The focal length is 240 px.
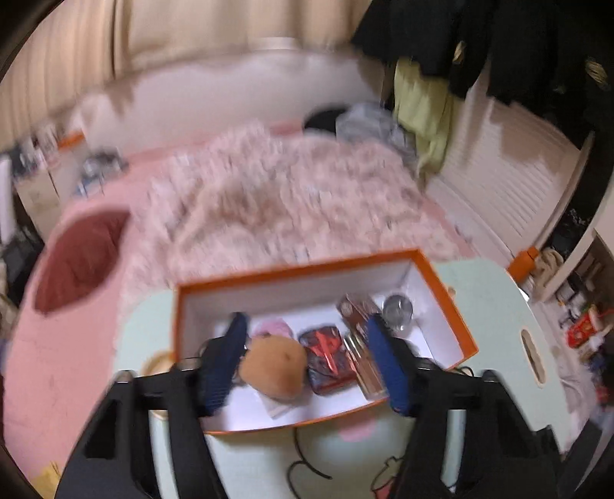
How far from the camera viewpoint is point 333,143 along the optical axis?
105.2 centimetres

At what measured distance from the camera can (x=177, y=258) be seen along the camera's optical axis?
1.488 feet

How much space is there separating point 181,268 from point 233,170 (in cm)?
27.6

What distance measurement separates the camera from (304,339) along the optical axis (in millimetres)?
205

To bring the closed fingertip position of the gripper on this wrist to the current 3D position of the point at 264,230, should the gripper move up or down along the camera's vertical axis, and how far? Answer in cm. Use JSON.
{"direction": "up", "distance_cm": 10.8}

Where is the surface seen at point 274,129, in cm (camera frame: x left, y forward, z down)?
(17.5, 119.1, -72.6)

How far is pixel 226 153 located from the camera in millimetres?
864

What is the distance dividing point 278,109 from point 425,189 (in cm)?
90.1

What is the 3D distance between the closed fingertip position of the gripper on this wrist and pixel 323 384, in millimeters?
90

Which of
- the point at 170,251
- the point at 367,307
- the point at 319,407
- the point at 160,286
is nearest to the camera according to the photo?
the point at 319,407

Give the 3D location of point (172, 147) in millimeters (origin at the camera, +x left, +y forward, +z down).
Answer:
(791, 1135, -654)

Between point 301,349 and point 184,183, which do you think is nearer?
point 301,349

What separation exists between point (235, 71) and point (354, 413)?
4.602ft

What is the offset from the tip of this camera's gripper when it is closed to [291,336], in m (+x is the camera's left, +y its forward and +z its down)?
(0.013, 0.090, 0.041)

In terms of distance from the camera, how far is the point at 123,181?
91.1 centimetres

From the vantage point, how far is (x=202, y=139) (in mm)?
1164

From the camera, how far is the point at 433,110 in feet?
2.377

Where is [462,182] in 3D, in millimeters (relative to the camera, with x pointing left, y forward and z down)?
(-647, 778, -311)

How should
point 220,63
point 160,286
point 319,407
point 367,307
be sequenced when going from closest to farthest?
1. point 319,407
2. point 367,307
3. point 160,286
4. point 220,63

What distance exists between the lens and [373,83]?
109.7 centimetres

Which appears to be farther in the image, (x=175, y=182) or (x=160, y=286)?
(x=175, y=182)

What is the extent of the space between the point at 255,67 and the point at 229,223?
99.8cm

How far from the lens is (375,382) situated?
184 millimetres

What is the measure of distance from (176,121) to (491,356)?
1552 millimetres

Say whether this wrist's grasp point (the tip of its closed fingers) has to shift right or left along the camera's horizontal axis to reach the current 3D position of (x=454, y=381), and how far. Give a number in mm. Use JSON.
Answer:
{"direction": "right", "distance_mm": 52}

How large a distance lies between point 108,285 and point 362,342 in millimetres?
736

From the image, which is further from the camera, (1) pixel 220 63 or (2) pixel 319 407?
(1) pixel 220 63
